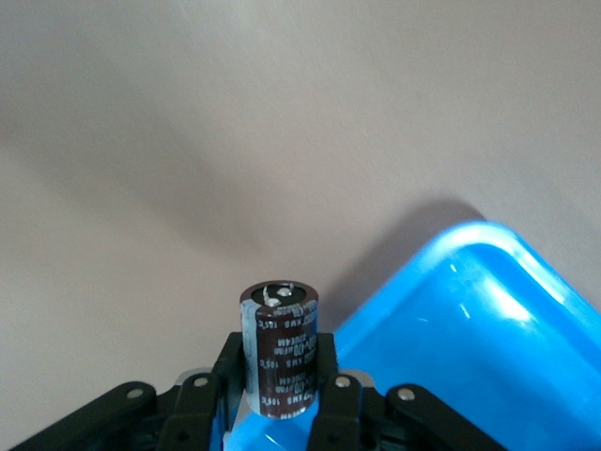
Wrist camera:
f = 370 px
[request] Judging by the image, how wide do you think the capacitor is, in metres? Leave out the unit.
[reply] 0.027
[request] Quick question, how long is the capacitor, in metres? Leave out the unit.
[reply] 0.052
